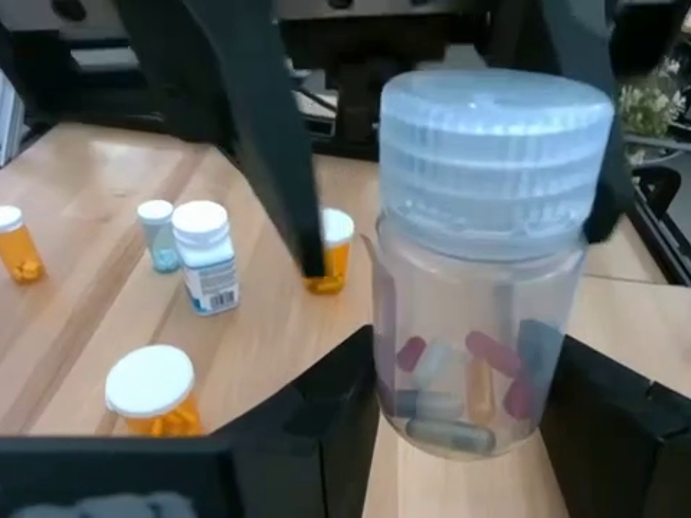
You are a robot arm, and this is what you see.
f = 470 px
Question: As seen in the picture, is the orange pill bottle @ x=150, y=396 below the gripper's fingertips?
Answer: Yes.

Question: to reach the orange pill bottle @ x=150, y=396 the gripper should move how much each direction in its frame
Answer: 15.2 cm left, 10.3 cm down and 11.5 cm forward.

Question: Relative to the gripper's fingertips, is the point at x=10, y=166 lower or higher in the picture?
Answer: Higher.

